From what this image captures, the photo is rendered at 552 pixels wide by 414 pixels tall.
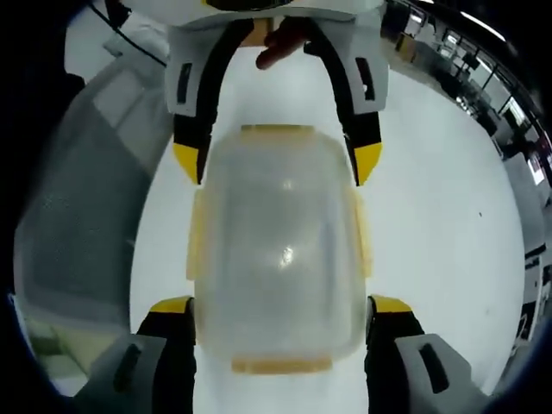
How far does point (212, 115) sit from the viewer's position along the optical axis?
10.4cm

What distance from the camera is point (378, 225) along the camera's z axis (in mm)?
189

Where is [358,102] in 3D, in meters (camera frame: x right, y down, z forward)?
(0.045, -0.062, 0.082)

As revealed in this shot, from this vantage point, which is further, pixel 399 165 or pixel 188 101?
pixel 399 165

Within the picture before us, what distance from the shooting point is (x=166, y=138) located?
243 millimetres

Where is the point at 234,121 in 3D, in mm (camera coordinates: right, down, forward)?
(-66, -135, 241)

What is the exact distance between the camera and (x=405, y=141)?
24.2 cm

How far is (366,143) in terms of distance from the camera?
0.105 meters

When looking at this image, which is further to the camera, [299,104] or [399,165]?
[299,104]

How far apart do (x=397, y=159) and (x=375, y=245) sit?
143mm

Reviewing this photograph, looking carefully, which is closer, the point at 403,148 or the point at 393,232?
the point at 393,232

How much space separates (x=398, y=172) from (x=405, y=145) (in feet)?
0.240

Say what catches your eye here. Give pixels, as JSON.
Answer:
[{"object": "side latch", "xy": [197, 235]}]

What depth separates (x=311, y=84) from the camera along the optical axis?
0.924 feet

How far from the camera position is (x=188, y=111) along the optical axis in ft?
0.298

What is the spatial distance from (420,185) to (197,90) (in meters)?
0.292

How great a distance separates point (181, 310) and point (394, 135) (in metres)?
0.349

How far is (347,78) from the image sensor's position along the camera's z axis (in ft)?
0.238
